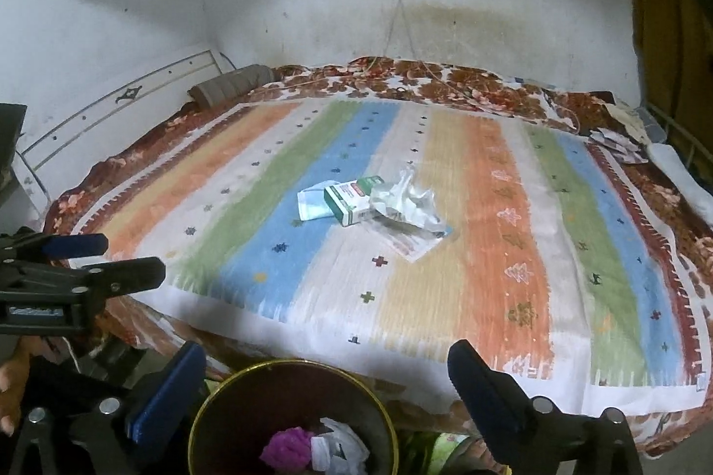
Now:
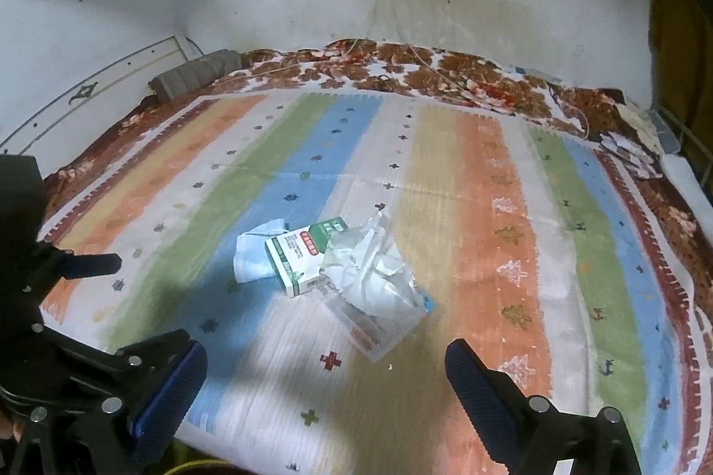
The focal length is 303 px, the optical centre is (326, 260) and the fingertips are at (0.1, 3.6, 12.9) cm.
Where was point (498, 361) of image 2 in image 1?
[503, 266]
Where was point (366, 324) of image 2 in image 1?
[403, 239]
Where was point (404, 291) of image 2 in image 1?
[431, 213]
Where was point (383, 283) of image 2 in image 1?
[415, 207]
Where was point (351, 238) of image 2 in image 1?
[388, 186]
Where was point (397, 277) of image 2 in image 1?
[425, 202]
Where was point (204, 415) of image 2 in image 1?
[277, 307]
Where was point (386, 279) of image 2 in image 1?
[416, 204]
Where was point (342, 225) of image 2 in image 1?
[380, 180]
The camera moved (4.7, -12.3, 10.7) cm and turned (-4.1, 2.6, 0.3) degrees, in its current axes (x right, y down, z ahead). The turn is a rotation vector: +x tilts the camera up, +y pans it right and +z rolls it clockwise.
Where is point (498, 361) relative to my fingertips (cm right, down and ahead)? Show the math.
Same point in image 1: (503, 266)
Lens distortion: too large to triangulate
Depth ≈ 26.2 cm
Right of the camera ≈ 17.7 cm
Down from the camera ≈ 10.4 cm
Offset = (right, down, depth) - fingertips = (17.7, 10.4, 26.2) - (0.1, 3.6, 12.9) = (17.6, 6.8, 13.3) cm
Between the fingers? no
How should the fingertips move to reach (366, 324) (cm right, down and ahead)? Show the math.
Same point in image 1: (403, 239)
Lens distortion: small
With the camera's turn undone = (403, 239) rotated by (4.1, -2.6, -0.3) degrees = (389, 217)
Shift in y = 217 - 324 = -107 px
Pixels from centre = 217 - 260 = -43 px
Depth = (focal length · move down - pixels from centre · move ahead) / shift = (303 · (-12.3) - (-43) · 10.7) / (-107) = (-3726.9 - (-460.1)) / (-107) = -3266.8 / (-107) = 30.5 cm
Right of the camera = (x - centre x) · depth / focal length = (366 - 326) · 30.5 / 303 = 4.0 cm
Down from the camera = (y - centre y) · depth / focal length = (324 - 260) · 30.5 / 303 = 6.4 cm
Offset = (right, down, depth) - fingertips = (4.0, 6.4, 30.5) - (0.1, 3.6, 12.9) = (3.9, 2.8, 17.6) cm
Between the fingers? no
